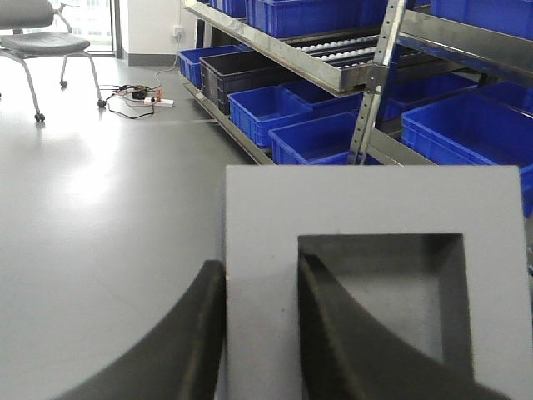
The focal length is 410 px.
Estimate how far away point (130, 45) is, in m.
3.781
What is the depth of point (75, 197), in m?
1.931
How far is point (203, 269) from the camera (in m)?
0.119
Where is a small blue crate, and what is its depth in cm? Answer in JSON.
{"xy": [261, 110], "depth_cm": 243.9}
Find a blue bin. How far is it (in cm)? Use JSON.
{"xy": [189, 57], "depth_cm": 294.3}
